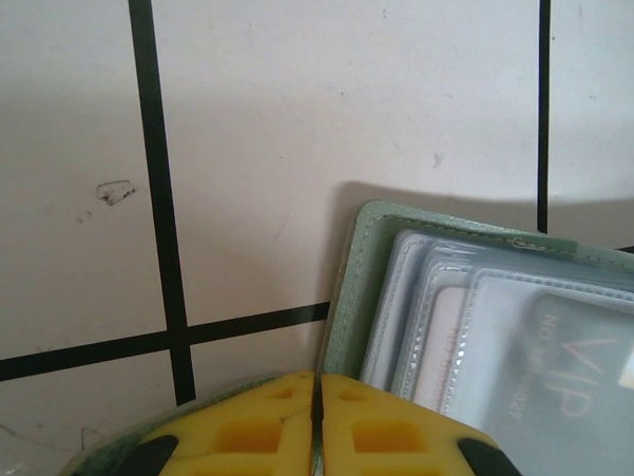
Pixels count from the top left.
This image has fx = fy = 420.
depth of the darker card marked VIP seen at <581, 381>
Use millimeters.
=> roughly 114 mm
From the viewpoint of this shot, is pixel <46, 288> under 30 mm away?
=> no
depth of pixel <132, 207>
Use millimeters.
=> roughly 78 mm
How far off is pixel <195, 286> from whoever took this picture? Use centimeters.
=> roughly 8.4 cm
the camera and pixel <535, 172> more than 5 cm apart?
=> yes
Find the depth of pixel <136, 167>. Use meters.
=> roughly 0.078 m
